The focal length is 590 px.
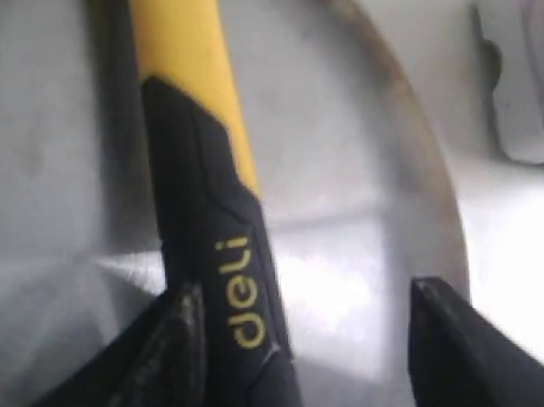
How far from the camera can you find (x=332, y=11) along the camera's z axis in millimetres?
217

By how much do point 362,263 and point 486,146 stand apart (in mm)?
87

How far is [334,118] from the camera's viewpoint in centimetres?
21.3

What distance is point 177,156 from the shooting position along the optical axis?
14.6 cm

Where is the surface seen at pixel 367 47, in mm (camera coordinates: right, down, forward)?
(36, -60, 220)

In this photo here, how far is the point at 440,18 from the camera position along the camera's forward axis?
25.4 centimetres

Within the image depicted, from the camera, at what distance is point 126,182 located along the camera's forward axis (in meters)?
0.176

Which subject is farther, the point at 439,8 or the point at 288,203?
the point at 439,8

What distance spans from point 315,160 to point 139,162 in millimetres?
62

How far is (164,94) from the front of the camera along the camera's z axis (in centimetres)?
15.1

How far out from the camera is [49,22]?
17.3 cm

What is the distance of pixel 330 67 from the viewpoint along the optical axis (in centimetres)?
21.6

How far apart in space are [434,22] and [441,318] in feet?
0.616

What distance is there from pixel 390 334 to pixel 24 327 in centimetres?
11.5

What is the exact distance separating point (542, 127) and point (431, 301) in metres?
0.154

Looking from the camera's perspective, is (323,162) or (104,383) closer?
(104,383)

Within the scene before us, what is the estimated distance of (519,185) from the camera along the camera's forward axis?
0.253 meters

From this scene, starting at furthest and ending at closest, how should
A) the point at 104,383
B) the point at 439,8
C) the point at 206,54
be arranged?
the point at 439,8
the point at 206,54
the point at 104,383

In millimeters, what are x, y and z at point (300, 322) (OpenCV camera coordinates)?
(9, 38, 192)

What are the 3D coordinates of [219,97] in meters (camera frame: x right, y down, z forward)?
(-0.014, -0.028, 0.156)

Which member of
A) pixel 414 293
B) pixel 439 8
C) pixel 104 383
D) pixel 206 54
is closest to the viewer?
pixel 104 383

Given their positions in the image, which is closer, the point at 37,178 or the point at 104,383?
the point at 104,383

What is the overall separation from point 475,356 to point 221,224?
2.81 inches
